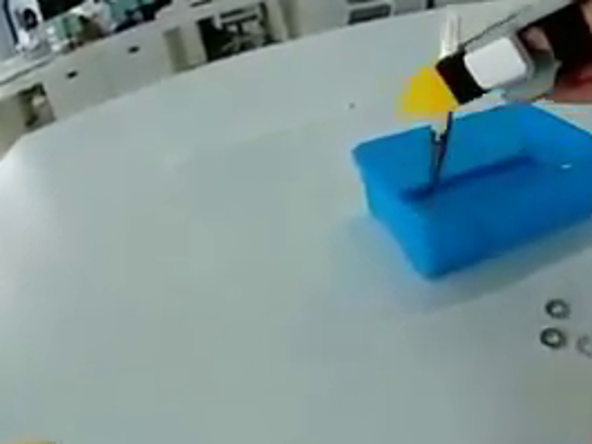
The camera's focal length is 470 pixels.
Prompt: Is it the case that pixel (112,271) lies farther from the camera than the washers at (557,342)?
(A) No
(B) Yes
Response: (B)

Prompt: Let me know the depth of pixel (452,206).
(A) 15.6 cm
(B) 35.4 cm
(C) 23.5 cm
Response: (B)

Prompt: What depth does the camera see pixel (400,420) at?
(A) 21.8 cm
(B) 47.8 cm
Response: (A)

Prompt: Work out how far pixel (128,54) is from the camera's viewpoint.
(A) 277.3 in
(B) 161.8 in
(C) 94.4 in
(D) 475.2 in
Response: (C)

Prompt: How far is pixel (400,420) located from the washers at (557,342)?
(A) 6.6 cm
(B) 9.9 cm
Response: (B)

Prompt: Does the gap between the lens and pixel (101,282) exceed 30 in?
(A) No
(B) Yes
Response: (A)

